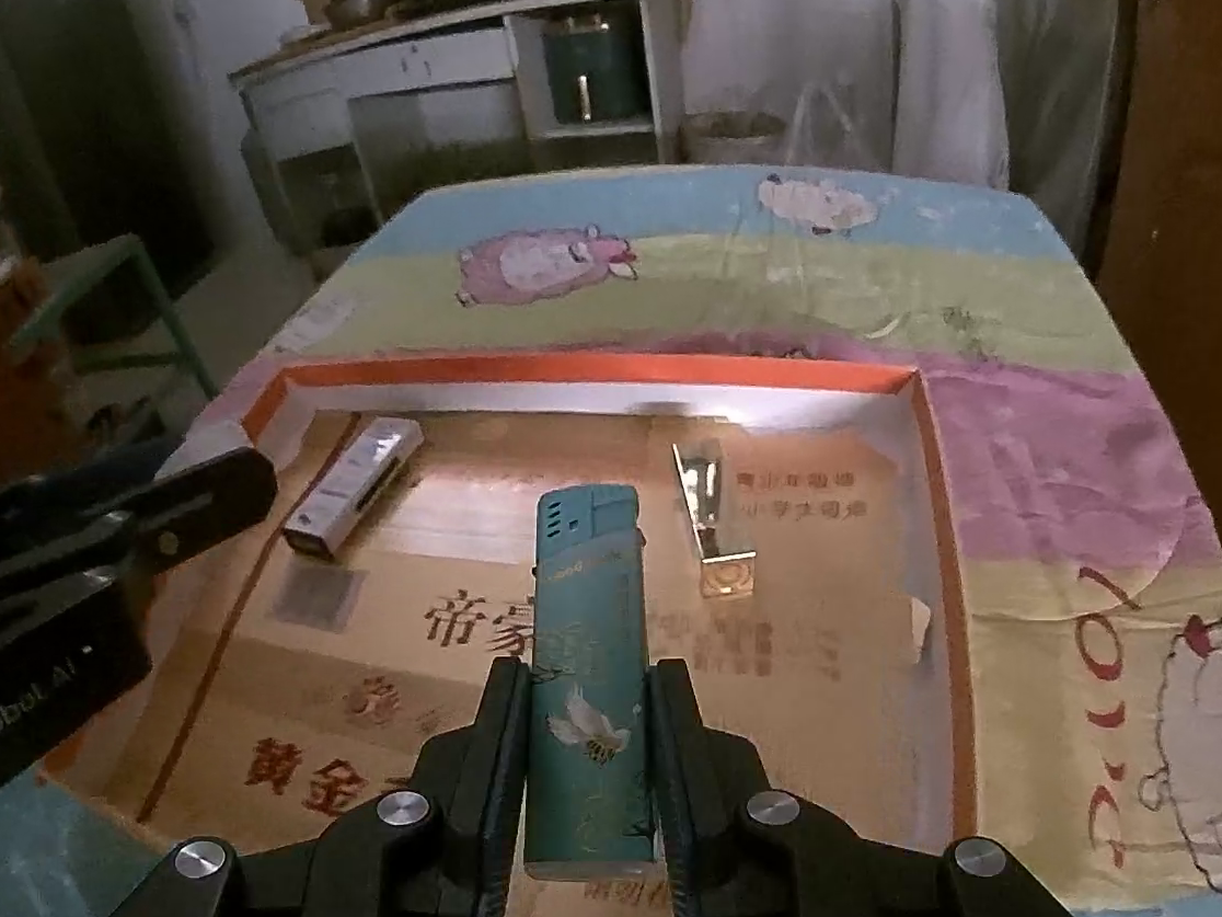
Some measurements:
Q: From this photo, how wide is the teal lighter at (591, 823)? Tell me briefly.
A: A gripper closing on the teal lighter at (591, 823) needs an opening of about 2.0 cm.
